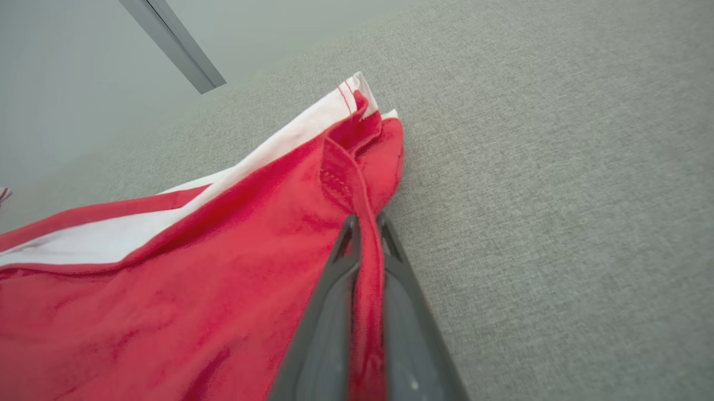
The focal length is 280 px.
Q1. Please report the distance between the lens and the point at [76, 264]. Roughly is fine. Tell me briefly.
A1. Around 174 mm.

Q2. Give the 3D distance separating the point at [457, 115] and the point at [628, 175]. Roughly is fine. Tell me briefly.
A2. Just about 93 mm.

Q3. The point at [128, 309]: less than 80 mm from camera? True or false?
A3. false

